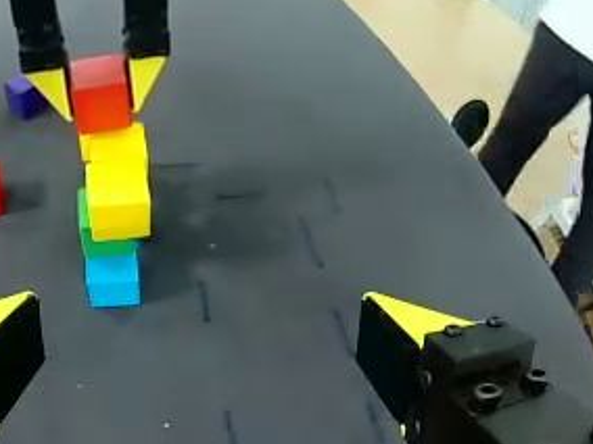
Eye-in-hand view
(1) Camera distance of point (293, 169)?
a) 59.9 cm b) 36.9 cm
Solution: b
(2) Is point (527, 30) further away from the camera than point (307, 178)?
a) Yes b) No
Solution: a
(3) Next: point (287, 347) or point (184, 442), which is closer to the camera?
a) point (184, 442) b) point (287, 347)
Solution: a
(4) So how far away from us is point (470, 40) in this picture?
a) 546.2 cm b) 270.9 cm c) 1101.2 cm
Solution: b
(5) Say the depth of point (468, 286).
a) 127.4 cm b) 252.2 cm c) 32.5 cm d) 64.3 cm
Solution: c
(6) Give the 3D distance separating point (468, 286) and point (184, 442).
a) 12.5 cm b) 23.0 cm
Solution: b
